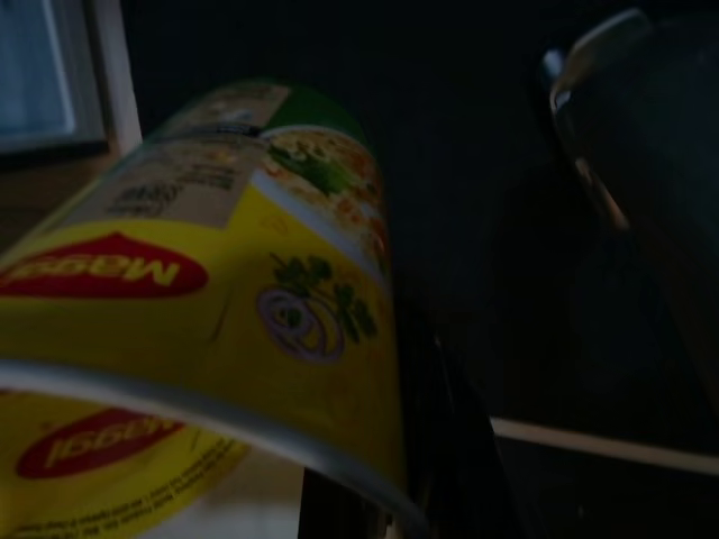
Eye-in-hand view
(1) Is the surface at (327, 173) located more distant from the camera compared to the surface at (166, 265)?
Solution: Yep
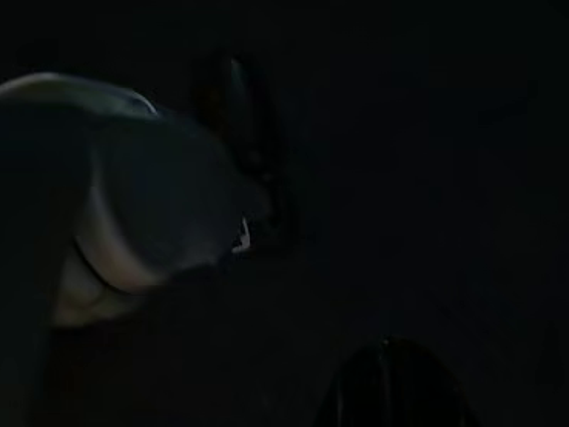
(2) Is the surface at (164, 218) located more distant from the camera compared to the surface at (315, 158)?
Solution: Nope
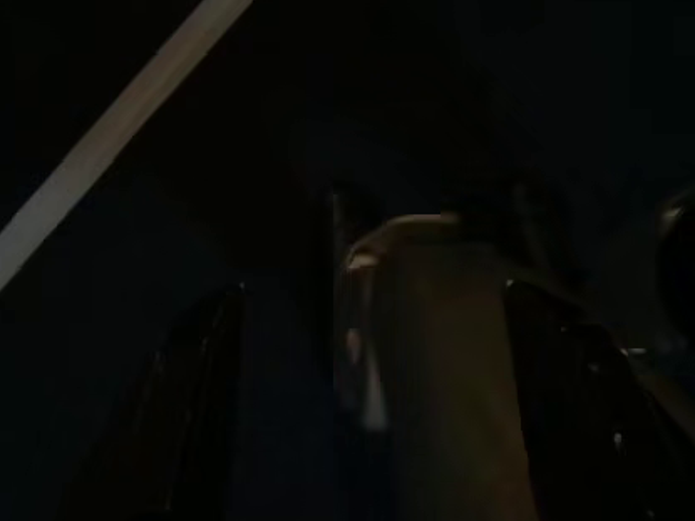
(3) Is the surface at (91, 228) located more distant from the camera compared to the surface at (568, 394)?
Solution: Yep
